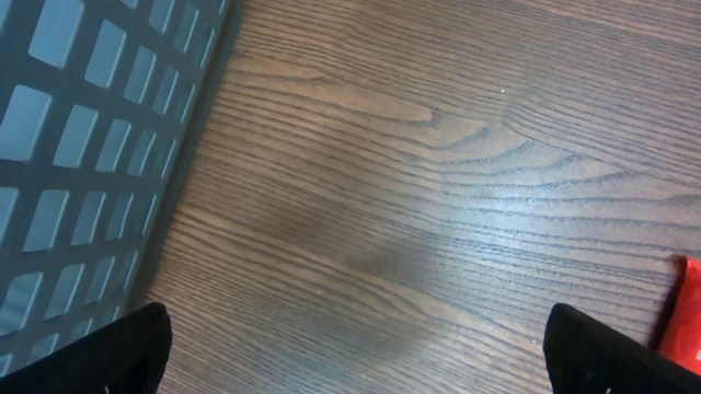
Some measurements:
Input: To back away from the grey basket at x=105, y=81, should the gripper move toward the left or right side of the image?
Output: Right.
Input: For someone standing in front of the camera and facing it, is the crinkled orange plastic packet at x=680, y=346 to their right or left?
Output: Left.
